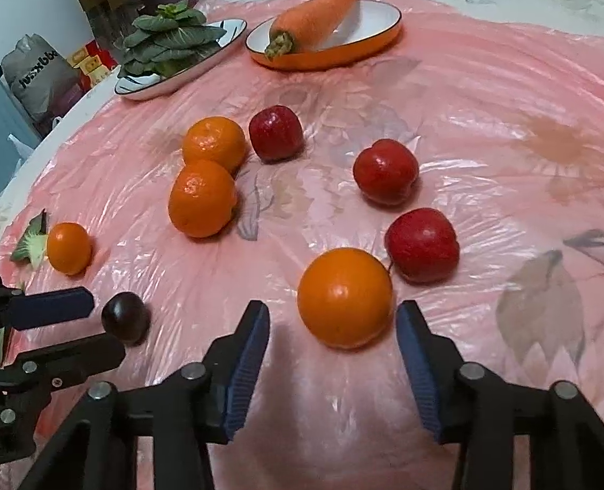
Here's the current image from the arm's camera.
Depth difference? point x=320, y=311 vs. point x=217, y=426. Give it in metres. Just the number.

0.056

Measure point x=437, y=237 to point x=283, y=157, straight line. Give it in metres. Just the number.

0.115

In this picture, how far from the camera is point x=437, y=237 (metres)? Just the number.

0.125

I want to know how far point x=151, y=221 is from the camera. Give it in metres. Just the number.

0.204

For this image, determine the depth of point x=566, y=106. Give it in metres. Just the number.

0.166

